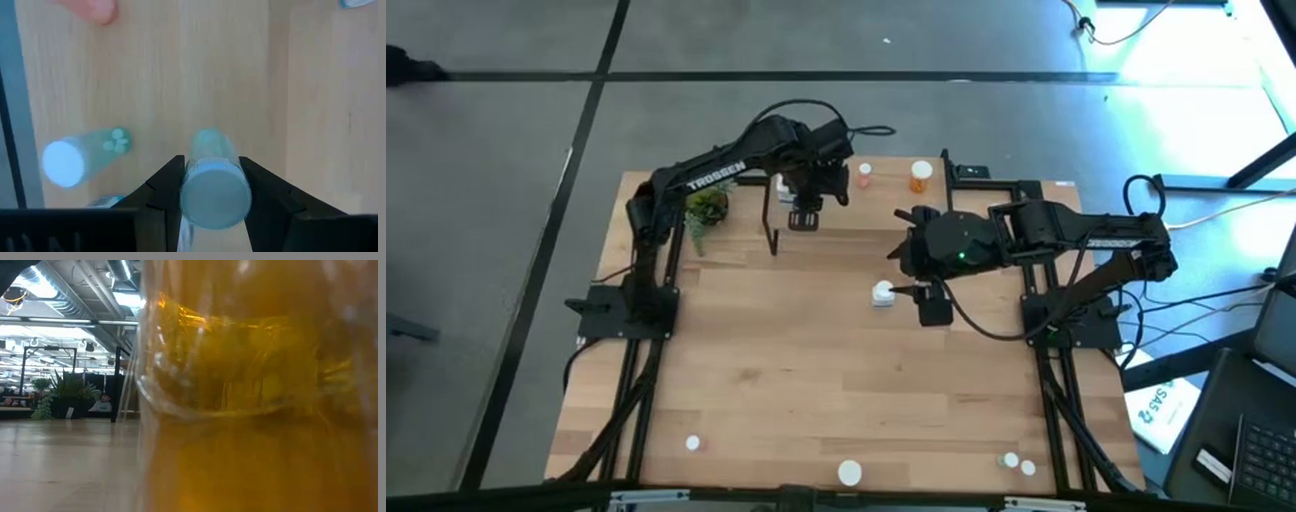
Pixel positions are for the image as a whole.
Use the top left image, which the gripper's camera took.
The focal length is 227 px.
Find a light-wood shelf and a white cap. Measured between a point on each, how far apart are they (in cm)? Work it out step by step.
Light-wood shelf: at (175, 70), depth ≈ 16.3 cm
White cap: at (213, 189), depth ≈ 7.8 cm
Offset across the image ≈ 6.5 cm
Depth offset = 16.3 - 7.8 = 8.5 cm
Distance = √(offset across the image² + depth offset²) = √(6.5² + 8.5²) = 10.7 cm
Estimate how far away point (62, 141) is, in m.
0.12
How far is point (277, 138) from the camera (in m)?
0.30
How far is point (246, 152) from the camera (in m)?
0.16
